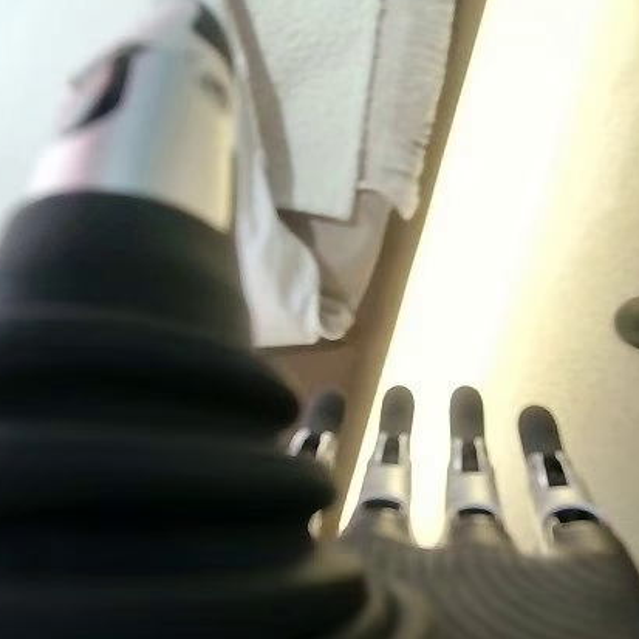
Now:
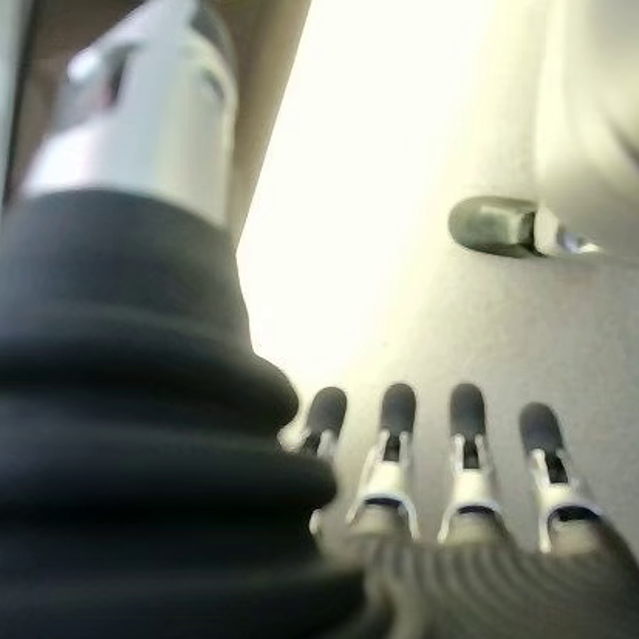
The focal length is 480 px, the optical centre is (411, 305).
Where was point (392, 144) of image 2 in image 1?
[473, 355]
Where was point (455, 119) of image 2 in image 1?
[524, 332]
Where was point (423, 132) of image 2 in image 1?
[498, 344]
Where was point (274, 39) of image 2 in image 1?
[381, 321]
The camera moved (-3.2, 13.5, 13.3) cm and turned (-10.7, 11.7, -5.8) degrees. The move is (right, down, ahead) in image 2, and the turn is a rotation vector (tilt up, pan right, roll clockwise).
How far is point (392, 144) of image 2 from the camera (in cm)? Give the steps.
In image 1: (473, 355)
Lens distortion: small
Without the rotation = (473, 355) rotated by (10.7, -11.7, 5.8) degrees = (374, 266)
Shift in y = 266 - 144 = 122 px
Pixels from centre = 266 - 305 = -39 px
Depth = (focal length * move down - pixels from centre * move ahead) / shift = (480 * 13.5 - (-39) * 13.3) / 122 = (6480 - (-518.7)) / 122 = 6998.7 / 122 = 57.4 cm
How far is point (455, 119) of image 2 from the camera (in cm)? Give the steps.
In image 1: (524, 332)
Lens distortion: small
Without the rotation = (524, 332) rotated by (10.7, -11.7, 5.8) degrees = (425, 248)
Shift in y = 248 - 119 = 129 px
Pixels from centre = 248 - 305 = -57 px
Depth = (focal length * move down - pixels from centre * move ahead) / shift = (480 * 13.5 - (-57) * 13.3) / 129 = (6480 - (-758.1)) / 129 = 7238.1 / 129 = 56.1 cm
